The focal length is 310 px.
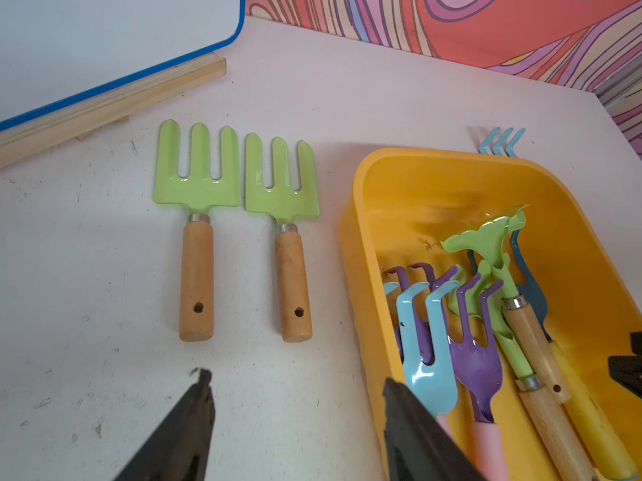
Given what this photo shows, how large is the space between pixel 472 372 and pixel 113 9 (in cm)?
35.9

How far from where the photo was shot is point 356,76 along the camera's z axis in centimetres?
39.9

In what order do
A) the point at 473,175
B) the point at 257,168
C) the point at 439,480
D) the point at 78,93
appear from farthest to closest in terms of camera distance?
the point at 473,175, the point at 257,168, the point at 78,93, the point at 439,480

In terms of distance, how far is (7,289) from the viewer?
0.181m

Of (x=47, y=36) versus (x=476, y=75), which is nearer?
(x=47, y=36)

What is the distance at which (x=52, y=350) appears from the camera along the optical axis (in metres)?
0.180

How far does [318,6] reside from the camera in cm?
40.9

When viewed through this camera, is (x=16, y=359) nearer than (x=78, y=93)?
Yes

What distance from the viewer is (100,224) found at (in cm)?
21.6

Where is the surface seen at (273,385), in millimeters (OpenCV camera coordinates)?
(-35, 96, 221)

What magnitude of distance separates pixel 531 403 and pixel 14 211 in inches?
16.72

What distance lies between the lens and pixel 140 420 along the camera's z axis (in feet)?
0.605

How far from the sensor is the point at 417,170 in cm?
27.9

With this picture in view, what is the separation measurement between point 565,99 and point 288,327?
26.33 inches

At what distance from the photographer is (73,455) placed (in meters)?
0.167

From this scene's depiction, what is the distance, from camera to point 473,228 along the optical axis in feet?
1.153

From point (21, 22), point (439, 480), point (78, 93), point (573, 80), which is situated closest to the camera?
point (439, 480)

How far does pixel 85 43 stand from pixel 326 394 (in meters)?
0.281

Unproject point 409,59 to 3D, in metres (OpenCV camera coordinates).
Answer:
(0.129, -0.253, 0.460)

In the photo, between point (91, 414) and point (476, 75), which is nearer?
point (91, 414)

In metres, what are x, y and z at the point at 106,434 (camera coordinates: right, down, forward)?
(-0.127, 0.107, 0.176)

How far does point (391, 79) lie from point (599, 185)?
0.350 metres

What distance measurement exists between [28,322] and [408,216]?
1.039 ft
